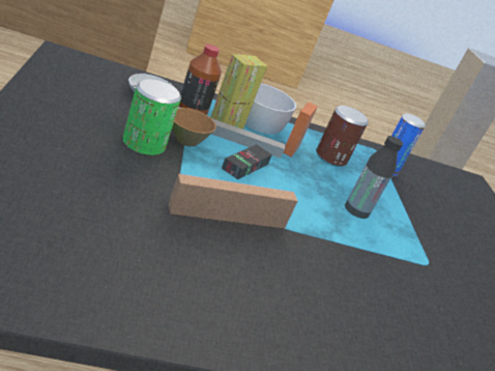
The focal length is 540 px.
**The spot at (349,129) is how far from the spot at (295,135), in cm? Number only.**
11.0

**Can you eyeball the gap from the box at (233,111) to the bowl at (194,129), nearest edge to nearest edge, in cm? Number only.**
5.6

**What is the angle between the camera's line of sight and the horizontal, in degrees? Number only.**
31

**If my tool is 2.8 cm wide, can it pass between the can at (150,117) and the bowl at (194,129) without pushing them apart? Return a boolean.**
False

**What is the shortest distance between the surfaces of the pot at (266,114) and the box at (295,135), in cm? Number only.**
2.7

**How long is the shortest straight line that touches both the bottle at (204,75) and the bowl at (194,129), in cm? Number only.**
6.5

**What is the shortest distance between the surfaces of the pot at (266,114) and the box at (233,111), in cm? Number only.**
1.0

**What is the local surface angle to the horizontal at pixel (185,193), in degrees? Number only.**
90

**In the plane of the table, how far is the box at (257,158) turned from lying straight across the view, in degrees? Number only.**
55

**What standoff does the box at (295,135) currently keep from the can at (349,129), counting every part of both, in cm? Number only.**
3.5

